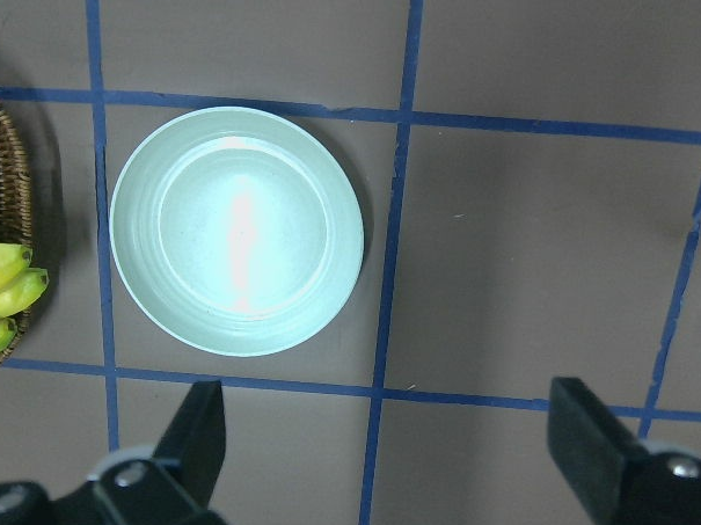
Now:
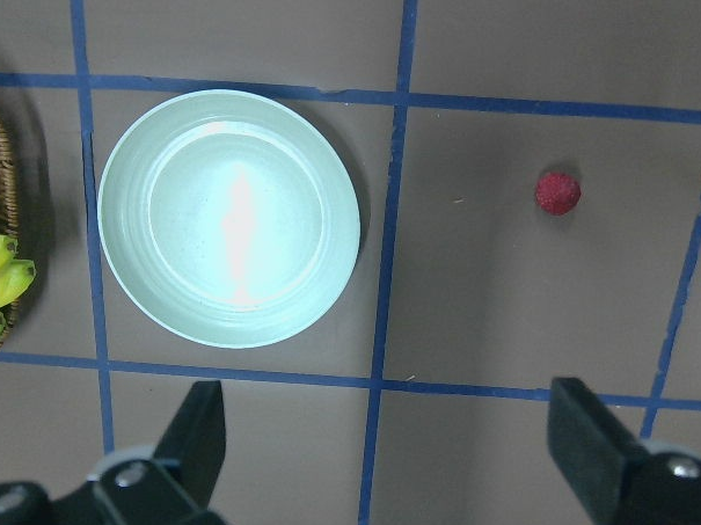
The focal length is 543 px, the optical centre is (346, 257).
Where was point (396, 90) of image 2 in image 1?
[400, 109]
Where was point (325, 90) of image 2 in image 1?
[331, 108]
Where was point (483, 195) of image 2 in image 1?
[483, 210]
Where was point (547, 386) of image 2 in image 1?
[546, 394]
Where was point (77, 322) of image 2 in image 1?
[86, 330]
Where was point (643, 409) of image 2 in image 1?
[638, 419]
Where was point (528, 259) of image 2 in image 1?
[526, 272]
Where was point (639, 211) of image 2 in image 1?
[633, 227]
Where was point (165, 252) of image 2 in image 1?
[173, 262]
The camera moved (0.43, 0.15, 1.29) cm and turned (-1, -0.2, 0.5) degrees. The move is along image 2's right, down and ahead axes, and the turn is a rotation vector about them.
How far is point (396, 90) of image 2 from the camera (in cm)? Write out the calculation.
Match in image 1: (400, 109)
Lens distortion: small
Without the rotation = (400, 109) rotated by (1, 0.2, -0.5) degrees = (401, 98)
Shift in y = 98 - 90 = 8 px, too small to triangulate
Depth ≈ 39.3 cm
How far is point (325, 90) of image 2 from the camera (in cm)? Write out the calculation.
Match in image 1: (331, 108)
Lens distortion: small
Without the rotation = (331, 108) rotated by (1, 0.2, -0.5) degrees = (331, 98)
Shift in y = 98 - 90 = 8 px, too small to triangulate
Depth ≈ 39.5 cm
